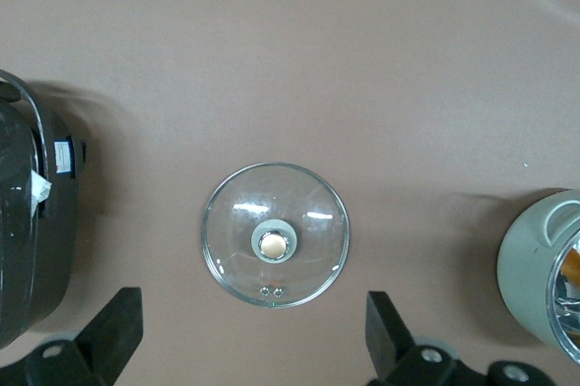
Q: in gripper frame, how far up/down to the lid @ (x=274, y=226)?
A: 6.6 cm down
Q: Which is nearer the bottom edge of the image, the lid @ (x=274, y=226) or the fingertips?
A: the fingertips
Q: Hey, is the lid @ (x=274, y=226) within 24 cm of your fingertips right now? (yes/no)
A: no
